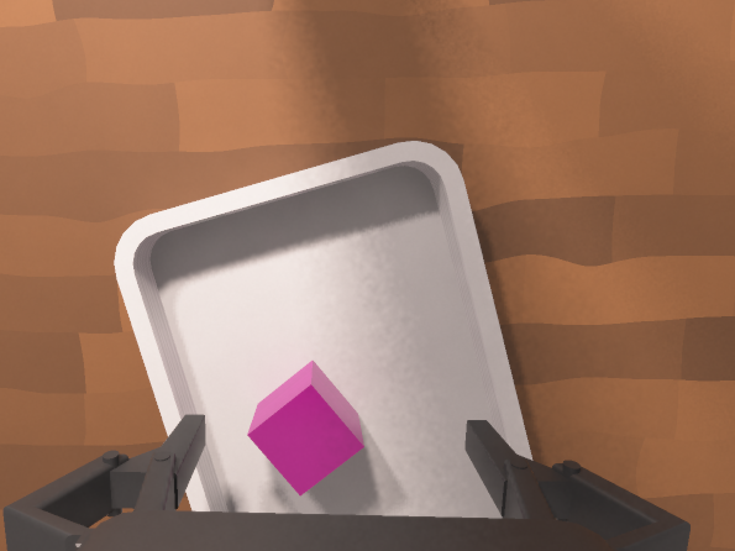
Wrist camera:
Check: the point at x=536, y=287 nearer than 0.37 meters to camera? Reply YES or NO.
YES

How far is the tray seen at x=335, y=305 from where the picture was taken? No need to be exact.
0.21 meters

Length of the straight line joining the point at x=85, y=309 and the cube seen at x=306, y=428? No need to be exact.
0.11 meters

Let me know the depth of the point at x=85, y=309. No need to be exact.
0.20 meters

